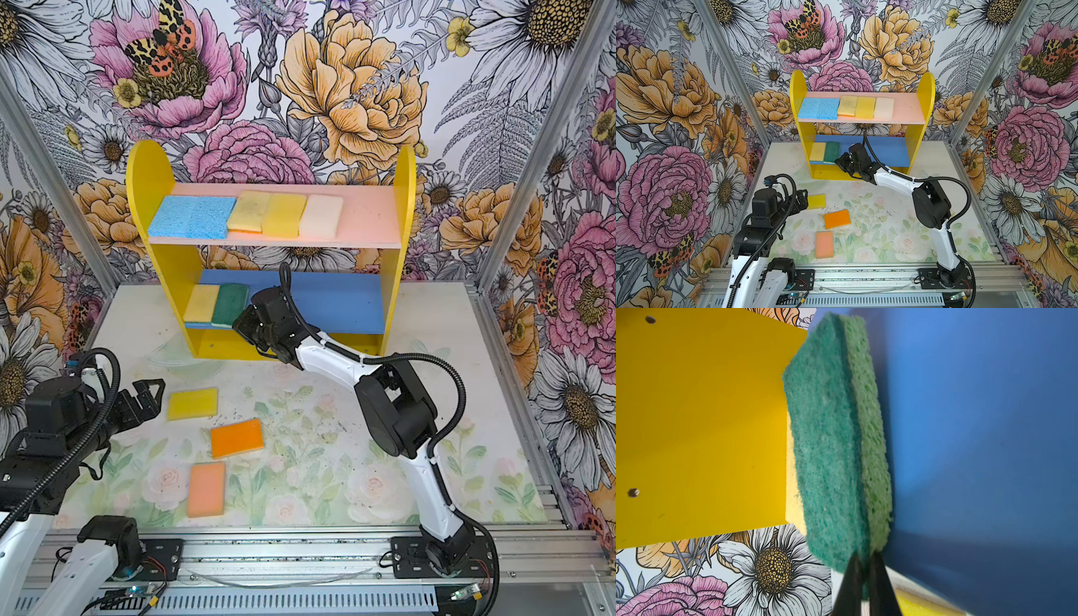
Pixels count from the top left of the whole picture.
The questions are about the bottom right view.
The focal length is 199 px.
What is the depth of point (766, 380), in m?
0.203
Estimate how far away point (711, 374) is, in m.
0.179
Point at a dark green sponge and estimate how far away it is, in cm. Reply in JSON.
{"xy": [832, 432], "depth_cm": 9.3}
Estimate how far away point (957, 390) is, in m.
0.066
